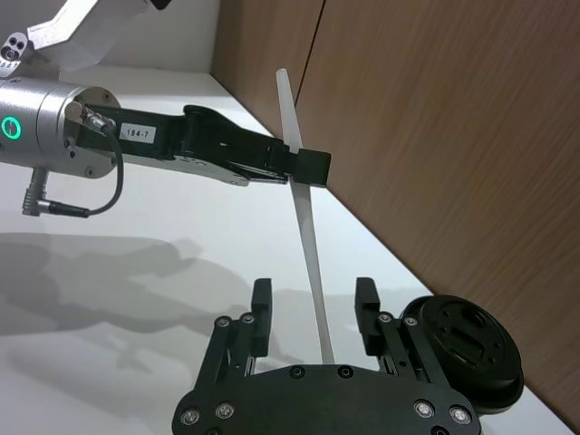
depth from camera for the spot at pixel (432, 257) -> 43.6 cm
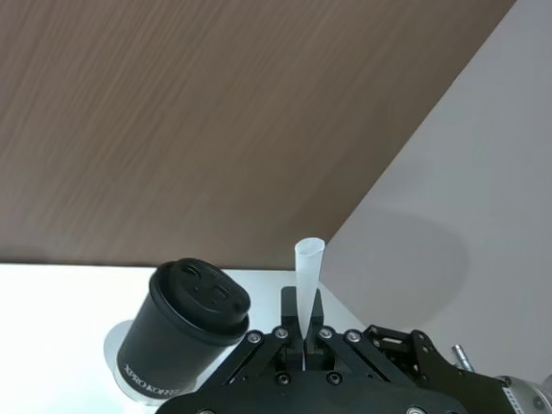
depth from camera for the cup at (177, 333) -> 27.6 cm
